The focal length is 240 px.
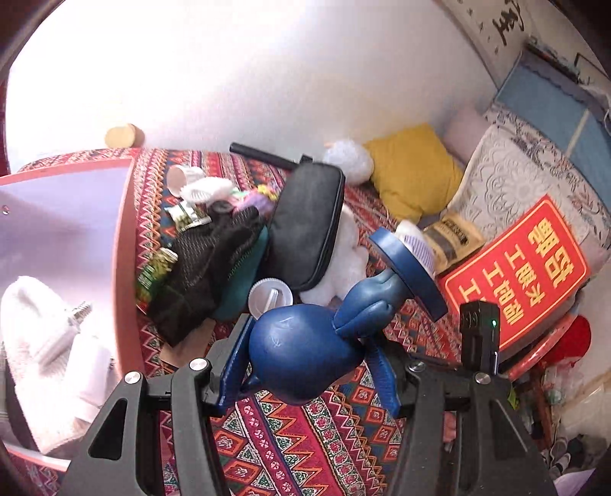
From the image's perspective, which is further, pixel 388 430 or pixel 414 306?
pixel 414 306

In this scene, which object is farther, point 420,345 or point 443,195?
point 443,195

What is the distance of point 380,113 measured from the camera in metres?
0.685

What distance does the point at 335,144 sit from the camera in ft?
2.290

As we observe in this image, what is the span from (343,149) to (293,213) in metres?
0.452

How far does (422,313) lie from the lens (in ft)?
1.587

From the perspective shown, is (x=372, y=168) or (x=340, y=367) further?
(x=372, y=168)

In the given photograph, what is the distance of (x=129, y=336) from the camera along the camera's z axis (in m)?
0.152

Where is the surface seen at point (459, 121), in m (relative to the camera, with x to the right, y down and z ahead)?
(0.621, -0.550, 0.674)

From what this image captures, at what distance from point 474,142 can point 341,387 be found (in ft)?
2.973

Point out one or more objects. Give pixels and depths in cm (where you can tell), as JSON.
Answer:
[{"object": "red-walled container", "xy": [124, 267], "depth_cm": 17.8}, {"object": "white lid", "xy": [269, 296], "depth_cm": 30.4}, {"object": "red sign", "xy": [523, 267]}, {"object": "dark blue rubber toy", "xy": [306, 355], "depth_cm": 7.8}, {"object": "yellow cushion", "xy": [412, 176], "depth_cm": 72.1}, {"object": "black case", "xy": [306, 225], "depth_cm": 34.3}]

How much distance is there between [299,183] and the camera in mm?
373

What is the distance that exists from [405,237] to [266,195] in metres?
0.346

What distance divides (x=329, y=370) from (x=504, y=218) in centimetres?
85.5

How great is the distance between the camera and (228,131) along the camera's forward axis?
571 millimetres

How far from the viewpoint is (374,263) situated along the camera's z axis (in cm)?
52.1

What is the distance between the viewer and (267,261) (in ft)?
1.120

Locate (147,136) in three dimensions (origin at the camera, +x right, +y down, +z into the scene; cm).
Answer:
(-43.0, -33.4, 47.1)
